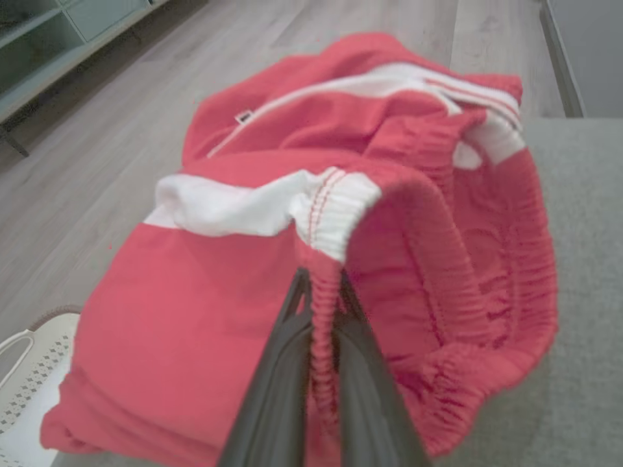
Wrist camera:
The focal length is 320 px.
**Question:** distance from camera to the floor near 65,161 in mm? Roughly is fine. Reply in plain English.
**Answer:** Close to 1250 mm.

